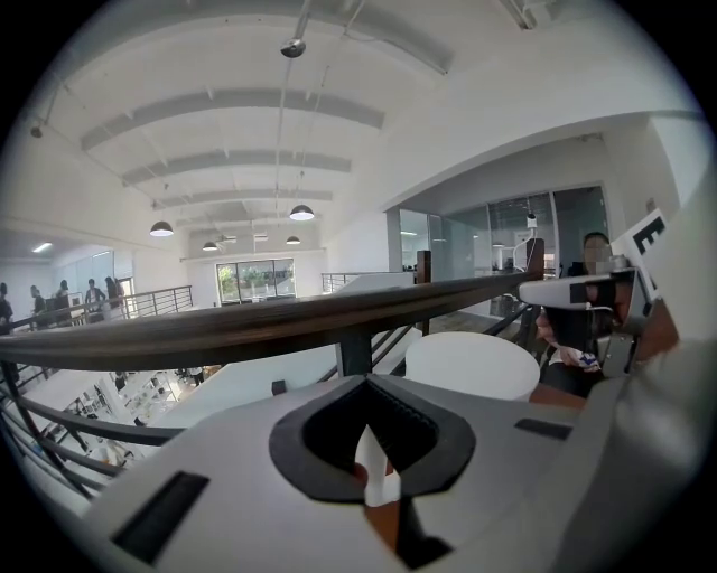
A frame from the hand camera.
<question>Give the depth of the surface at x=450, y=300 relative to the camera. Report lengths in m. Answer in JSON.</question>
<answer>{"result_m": 0.37}</answer>
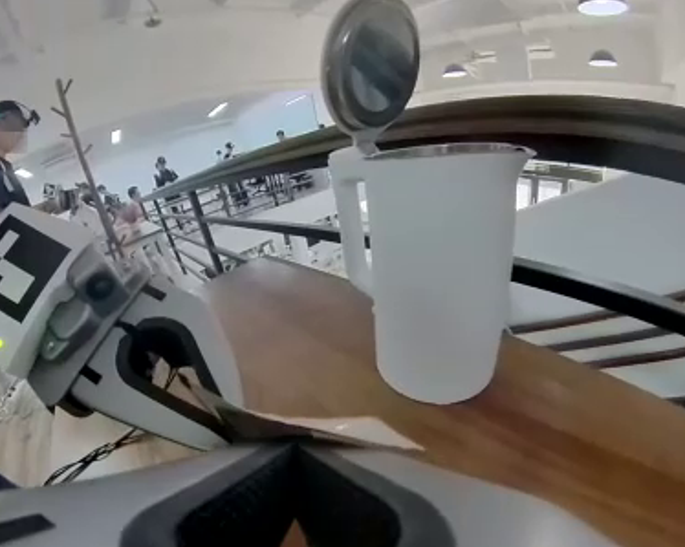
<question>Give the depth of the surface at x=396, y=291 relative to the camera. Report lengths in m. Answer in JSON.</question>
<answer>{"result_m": 0.24}</answer>
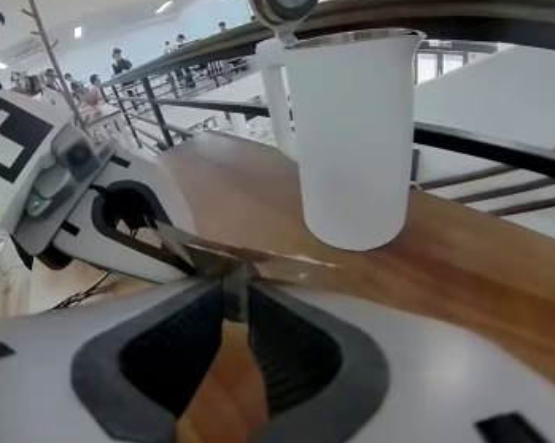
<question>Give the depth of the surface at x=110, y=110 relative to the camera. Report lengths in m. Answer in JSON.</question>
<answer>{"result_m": 1.67}</answer>
